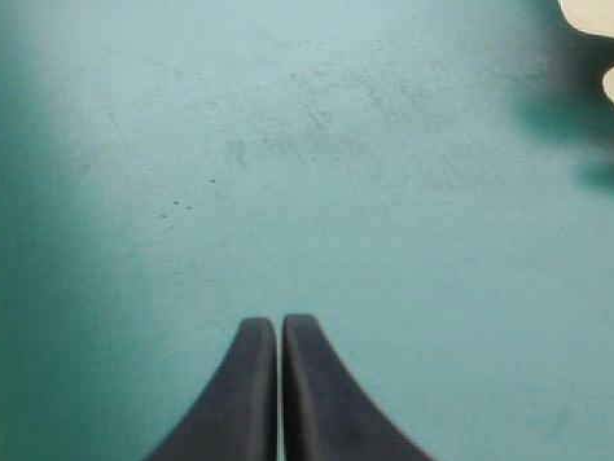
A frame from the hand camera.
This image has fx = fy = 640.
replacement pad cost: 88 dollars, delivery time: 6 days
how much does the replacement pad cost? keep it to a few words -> 88 dollars
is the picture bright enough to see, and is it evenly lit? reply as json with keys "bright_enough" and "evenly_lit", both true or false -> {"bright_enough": true, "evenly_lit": false}
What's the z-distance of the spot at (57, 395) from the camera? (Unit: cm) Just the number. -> 30.8
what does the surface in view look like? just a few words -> flat, scuffed teal-green surface
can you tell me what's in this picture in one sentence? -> a mostly bare, scuffed teal-green surface with two dark gripper fingers at the bottom and part of something pale cut off at the top right corner.
